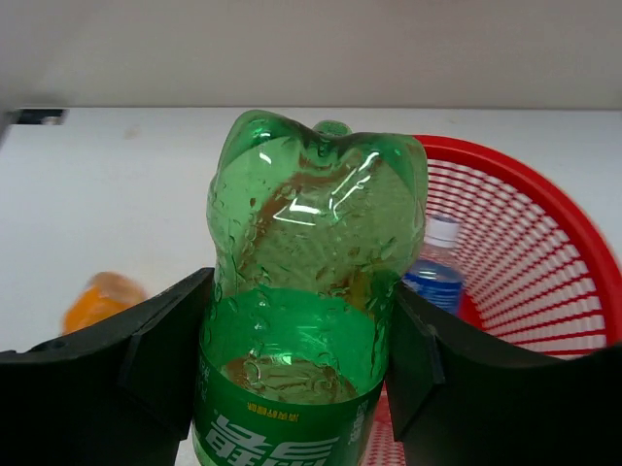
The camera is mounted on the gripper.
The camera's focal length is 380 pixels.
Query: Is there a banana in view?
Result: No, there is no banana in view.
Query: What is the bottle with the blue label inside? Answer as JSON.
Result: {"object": "bottle with blue label", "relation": "in", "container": "red basket"}
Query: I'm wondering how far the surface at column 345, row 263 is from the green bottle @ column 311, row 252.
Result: About 1.0 cm.
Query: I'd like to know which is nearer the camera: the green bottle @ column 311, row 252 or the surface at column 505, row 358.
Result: The surface at column 505, row 358.
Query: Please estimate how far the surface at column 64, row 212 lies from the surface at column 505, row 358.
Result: About 70.3 cm.
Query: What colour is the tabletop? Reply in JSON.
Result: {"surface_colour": "white"}
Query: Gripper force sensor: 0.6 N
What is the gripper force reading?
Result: 0.6 N
